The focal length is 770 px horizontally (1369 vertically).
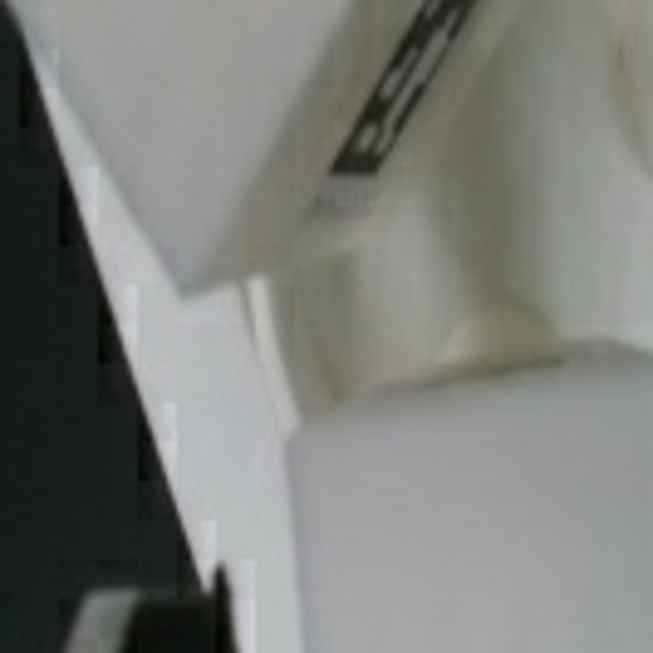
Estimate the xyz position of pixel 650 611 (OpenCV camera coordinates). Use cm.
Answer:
(2.9, 1.5, 6.9)

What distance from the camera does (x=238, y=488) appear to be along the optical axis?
0.145m

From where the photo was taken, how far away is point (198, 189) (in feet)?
0.236

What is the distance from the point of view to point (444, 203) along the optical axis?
0.152 metres

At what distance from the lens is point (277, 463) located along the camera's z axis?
0.144 m

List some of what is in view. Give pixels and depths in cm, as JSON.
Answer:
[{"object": "round seat", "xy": [601, 277], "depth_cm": 14.9}, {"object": "plain white slab", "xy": [493, 591], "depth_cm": 7.1}]

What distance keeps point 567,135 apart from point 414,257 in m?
0.033

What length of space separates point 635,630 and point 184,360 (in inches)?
3.62

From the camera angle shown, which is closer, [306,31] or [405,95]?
[306,31]

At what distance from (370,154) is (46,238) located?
0.096 meters

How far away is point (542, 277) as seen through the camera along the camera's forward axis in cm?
15.1

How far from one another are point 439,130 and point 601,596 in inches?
2.93

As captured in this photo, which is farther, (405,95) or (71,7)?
(405,95)

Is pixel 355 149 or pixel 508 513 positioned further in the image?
pixel 355 149

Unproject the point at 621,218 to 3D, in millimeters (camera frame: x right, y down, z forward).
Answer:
(58, -12, 146)

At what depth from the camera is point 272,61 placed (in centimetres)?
6.9

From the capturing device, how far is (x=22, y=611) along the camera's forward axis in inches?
7.49

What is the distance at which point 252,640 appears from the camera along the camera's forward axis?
150 millimetres
